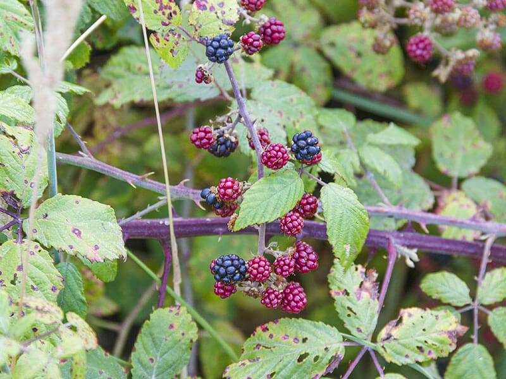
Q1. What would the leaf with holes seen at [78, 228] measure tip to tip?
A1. About 4.4 centimetres.

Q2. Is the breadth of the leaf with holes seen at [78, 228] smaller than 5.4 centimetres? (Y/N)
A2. Y

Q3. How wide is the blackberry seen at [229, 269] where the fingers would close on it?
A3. It measures about 1.7 centimetres.

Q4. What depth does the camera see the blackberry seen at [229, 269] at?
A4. 36.6 centimetres, roughly.

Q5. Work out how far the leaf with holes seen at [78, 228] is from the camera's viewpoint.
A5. Looks like 36.8 centimetres.

